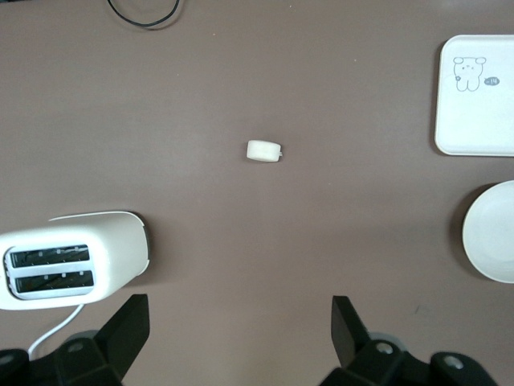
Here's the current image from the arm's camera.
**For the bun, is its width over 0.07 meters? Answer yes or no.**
no

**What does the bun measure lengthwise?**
~0.067 meters

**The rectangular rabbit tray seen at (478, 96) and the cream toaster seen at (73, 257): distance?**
~0.788 meters

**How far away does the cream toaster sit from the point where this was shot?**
~0.515 meters

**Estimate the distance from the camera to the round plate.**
~0.611 meters

